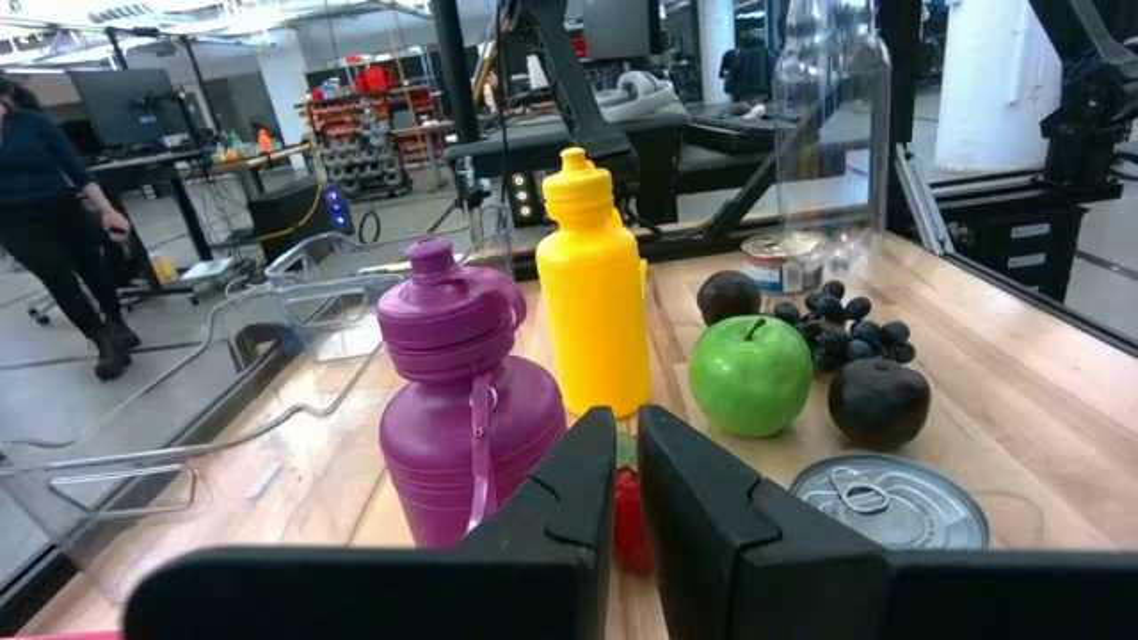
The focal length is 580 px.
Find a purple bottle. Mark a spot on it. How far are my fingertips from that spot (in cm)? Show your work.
Where the fingertips would meet: at (627, 426), depth ≈ 11.0 cm
Purple bottle: at (472, 424), depth ≈ 19.6 cm
Forward = object depth - fingertip depth = 19.6 - 11.0 = 8.6 cm
Right of the fingertips ≈ -4.5 cm
Down from the fingertips ≈ 1.5 cm
Straight-line distance = sqrt(forward^2 + right^2 + down^2) = sqrt(8.6^2 + (-4.5)^2 + 1.5^2) = 9.8 cm
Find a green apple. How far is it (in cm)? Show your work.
Pixel: (753, 367)
Edge pixels: (690, 376), (811, 376)
Span in pixels = 811 - 690 = 121 px
Actual span ≈ 7.6 cm
Depth = focal length * actual span / span in pixels = 580 * 7.6 / 121 = 36.4 cm
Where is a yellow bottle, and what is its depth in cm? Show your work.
Pixel: (591, 276)
Edge pixels: (568, 150), (616, 414)
Span in pixels = sqrt((616 - 568)^2 + (414 - 150)^2) = 268 px
Actual span ≈ 19.5 cm
Depth = focal length * actual span / span in pixels = 580 * 19.5 / 268 = 42.2 cm
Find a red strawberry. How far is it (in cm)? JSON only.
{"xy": [630, 532], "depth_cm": 28.5}
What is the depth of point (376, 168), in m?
4.95
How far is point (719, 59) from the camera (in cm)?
440.5
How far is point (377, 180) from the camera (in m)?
5.01
